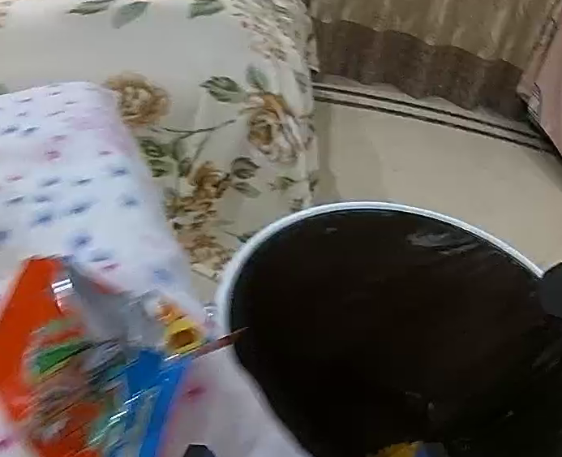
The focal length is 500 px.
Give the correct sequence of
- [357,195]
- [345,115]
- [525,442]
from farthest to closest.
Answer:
1. [345,115]
2. [357,195]
3. [525,442]

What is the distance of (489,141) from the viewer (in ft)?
5.724

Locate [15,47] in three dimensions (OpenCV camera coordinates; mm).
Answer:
(-468, -344, 767)

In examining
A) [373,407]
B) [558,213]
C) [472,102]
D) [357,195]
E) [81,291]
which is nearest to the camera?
[81,291]

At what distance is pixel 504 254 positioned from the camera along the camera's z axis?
283 mm

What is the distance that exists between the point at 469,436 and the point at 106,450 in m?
0.254

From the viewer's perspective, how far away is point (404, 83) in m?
1.970

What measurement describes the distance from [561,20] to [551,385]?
1950 millimetres

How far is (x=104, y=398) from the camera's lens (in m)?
0.131

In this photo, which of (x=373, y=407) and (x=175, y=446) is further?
(x=373, y=407)

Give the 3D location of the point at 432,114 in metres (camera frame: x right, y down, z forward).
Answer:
(0.572, -0.455, 1.846)

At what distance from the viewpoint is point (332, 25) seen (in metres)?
1.844

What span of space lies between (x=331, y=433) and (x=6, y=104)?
345mm

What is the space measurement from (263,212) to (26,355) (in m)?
0.743

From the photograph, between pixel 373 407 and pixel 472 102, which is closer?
pixel 373 407

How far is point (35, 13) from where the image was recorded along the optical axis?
0.765 metres

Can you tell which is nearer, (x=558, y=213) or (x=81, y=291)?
(x=81, y=291)

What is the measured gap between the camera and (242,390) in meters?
0.161

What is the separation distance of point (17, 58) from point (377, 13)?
1.430 m

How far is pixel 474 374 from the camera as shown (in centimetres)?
30.6

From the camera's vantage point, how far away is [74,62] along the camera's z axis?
78.0 centimetres

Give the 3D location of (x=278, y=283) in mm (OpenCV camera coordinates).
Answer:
(-1, 30, 276)

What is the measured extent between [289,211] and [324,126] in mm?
748
